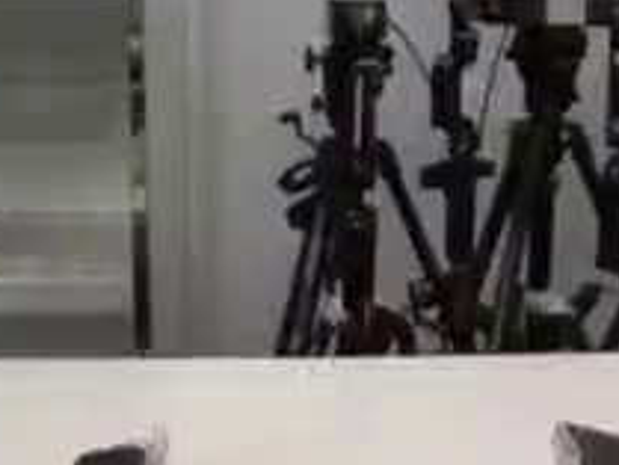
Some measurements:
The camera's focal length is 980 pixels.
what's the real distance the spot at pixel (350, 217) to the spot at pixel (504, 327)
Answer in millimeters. Around 281 mm.
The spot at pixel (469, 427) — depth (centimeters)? Approximately 57.8 cm.
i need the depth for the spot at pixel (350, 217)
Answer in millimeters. Its depth is about 1172 mm.
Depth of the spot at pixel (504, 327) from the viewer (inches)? Its depth is about 50.9 in.
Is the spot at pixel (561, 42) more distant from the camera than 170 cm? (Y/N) N
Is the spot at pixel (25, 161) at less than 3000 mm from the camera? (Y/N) Y
